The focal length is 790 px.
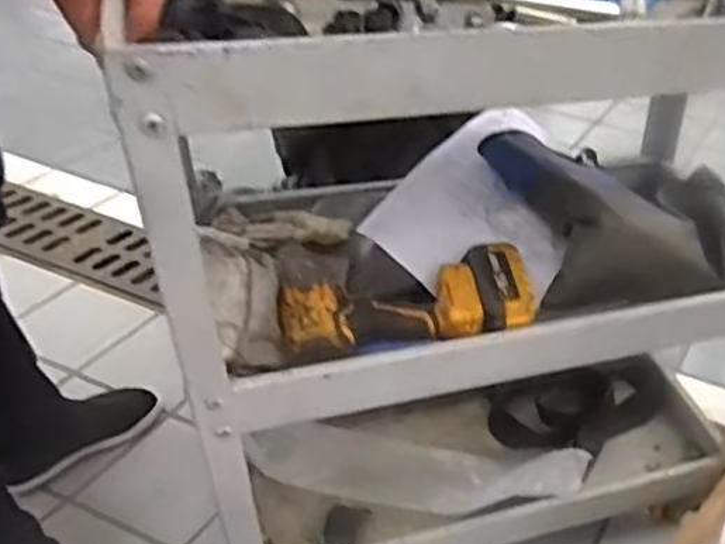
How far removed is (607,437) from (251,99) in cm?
77.3

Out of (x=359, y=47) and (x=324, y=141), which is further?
(x=324, y=141)

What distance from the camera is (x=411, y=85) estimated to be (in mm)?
637

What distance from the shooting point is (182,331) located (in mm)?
715

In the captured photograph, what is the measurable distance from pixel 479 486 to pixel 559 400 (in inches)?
8.86

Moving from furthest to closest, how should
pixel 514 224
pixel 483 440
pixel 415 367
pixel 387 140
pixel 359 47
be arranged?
1. pixel 387 140
2. pixel 483 440
3. pixel 514 224
4. pixel 415 367
5. pixel 359 47

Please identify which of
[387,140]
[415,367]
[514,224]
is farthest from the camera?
[387,140]

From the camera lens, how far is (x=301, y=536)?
1048mm

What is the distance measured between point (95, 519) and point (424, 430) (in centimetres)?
49.3

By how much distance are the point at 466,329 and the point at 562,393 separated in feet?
1.511

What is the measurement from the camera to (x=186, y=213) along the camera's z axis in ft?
2.152

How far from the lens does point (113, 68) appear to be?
587 mm

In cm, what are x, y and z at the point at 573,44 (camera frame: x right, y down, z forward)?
(17.9, -18.9, 65.8)

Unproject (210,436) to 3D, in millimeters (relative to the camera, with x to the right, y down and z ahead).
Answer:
(-137, 156, 771)

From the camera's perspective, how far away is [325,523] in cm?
105.3

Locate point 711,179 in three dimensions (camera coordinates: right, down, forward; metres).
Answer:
(0.482, -0.130, 1.034)

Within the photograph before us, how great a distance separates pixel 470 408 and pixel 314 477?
25.4 cm

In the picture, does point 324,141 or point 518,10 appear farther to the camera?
point 324,141

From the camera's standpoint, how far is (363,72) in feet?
2.055

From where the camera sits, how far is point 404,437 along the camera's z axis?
1170 mm

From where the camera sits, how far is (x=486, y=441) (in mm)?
1175

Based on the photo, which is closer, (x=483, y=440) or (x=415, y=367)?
(x=415, y=367)

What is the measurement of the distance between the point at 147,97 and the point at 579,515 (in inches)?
29.41
